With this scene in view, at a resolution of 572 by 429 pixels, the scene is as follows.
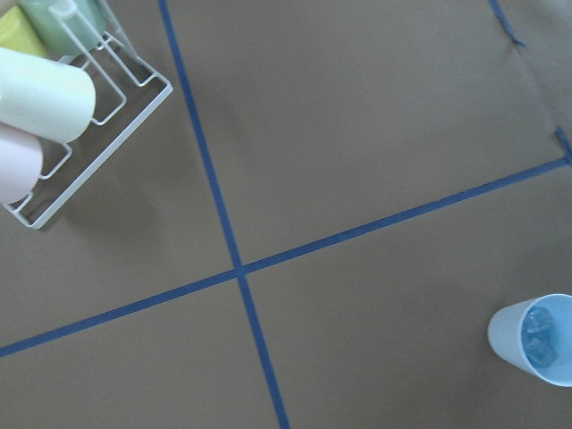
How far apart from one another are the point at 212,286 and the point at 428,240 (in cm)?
24.4

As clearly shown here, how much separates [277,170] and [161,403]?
28.0cm

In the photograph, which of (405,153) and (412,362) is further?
(405,153)

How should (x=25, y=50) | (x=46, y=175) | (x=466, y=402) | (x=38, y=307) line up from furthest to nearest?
(x=46, y=175), (x=38, y=307), (x=466, y=402), (x=25, y=50)

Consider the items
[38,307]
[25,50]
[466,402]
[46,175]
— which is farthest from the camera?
[46,175]

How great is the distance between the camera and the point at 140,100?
501 millimetres

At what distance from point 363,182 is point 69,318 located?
35.8cm

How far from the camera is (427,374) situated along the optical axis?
16.96 inches

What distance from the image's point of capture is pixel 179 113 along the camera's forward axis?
1.642 ft

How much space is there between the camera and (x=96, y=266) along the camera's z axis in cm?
46.3

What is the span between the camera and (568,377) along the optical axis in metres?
0.374

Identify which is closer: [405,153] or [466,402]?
[466,402]

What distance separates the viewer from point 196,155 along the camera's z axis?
0.489 m

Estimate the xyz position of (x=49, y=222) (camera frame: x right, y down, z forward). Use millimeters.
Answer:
(-271, 7, 474)

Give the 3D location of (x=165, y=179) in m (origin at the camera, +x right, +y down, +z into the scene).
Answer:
(-0.140, -0.044, 0.483)

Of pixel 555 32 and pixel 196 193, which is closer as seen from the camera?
pixel 196 193

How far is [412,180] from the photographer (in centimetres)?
47.6

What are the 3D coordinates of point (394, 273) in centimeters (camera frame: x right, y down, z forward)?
(11.8, 6.2, 45.4)

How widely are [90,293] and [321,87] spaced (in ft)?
1.169

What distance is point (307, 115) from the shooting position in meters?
0.497

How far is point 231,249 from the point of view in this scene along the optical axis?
0.463m

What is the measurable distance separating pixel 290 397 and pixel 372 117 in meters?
0.326

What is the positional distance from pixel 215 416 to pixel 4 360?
236mm
